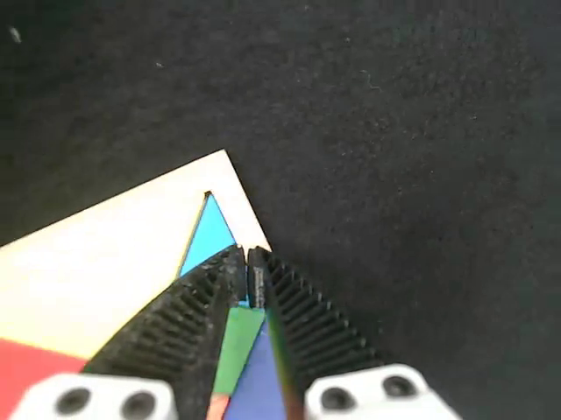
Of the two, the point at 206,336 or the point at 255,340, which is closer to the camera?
the point at 206,336

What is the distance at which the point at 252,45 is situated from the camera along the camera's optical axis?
141mm

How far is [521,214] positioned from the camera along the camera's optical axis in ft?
0.574

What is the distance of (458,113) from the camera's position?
16.0cm

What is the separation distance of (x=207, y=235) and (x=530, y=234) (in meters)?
0.142

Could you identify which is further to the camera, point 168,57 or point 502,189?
point 502,189

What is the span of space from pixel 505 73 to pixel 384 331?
11.8cm

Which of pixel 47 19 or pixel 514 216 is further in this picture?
pixel 514 216

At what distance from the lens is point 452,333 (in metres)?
0.181

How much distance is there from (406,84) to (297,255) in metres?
0.079

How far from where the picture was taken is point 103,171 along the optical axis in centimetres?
14.1

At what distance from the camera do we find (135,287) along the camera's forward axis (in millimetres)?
147

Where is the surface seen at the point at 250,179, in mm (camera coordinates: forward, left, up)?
(151, 10, 9)

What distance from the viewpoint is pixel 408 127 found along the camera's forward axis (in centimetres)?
15.8

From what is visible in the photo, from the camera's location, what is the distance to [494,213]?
172 mm

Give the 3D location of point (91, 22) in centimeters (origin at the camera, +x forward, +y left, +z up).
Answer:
(13.1, 6.0, 6.0)

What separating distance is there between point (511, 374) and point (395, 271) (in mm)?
84
